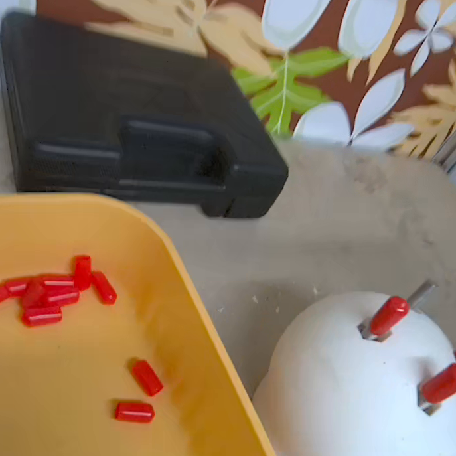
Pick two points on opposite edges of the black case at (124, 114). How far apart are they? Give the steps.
Physical size ≈ 22.7 cm
Endpoints: (4, 99), (266, 133)
Apparent size = √((266 − 4)² + (133 − 99)²) = 264 px
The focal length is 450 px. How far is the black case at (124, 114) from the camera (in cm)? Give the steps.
Depth = focal length × physical size ÷ apparent size = 450 × 22.7 ÷ 264 = 38.7 cm
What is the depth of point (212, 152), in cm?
39.3
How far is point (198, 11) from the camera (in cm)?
46.5
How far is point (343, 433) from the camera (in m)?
0.230
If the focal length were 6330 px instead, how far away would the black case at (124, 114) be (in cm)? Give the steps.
Depth = focal length × physical size ÷ apparent size = 6330 × 22.7 ÷ 264 = 544.3 cm
